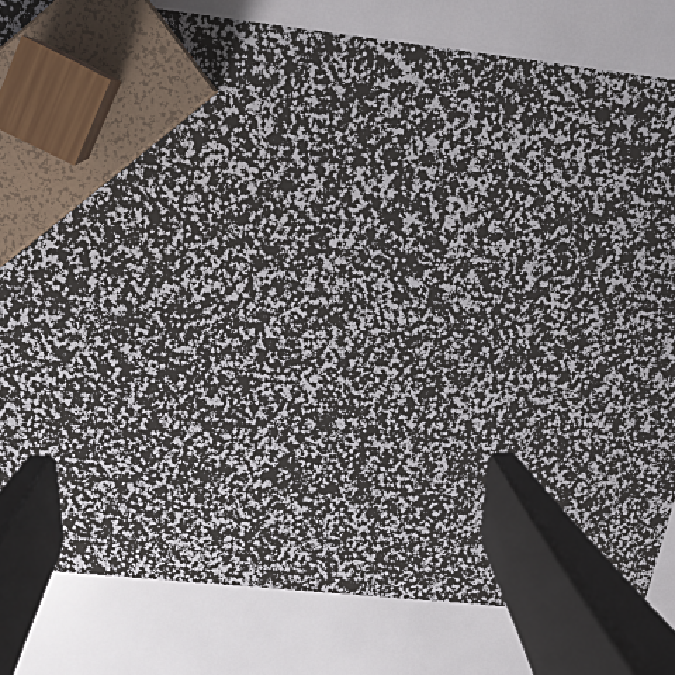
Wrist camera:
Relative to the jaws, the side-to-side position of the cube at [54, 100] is fifty-three millimetres left.
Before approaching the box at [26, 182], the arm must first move sixty-eight millimetres left and twenty-eight millimetres up.
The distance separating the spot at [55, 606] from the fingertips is two hundred sixty-one millimetres.
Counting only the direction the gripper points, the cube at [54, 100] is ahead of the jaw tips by one hundred millimetres.
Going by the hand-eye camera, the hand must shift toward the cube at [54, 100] up.
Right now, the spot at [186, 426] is two hundred nine millimetres from the gripper tips.
